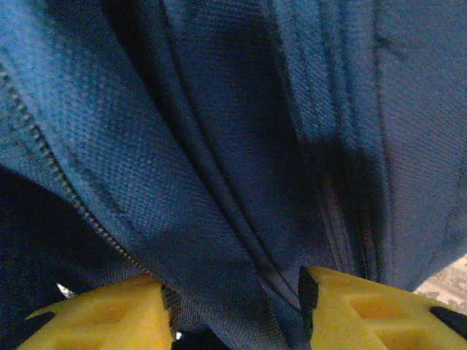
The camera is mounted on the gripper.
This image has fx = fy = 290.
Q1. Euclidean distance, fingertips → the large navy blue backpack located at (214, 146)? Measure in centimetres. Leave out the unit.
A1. 4.7

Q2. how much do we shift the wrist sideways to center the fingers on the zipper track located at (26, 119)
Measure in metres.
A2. 0.039 left

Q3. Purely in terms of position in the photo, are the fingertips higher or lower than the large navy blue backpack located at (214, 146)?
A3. lower

